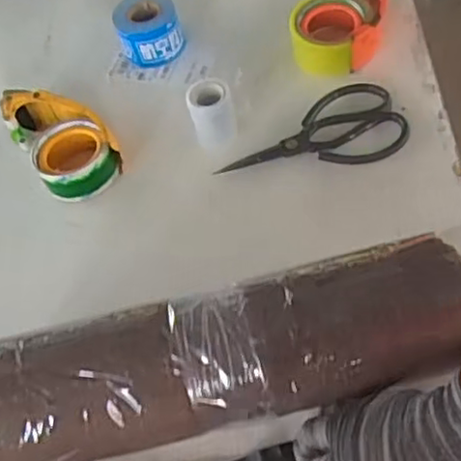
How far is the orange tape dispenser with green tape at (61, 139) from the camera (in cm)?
71.7
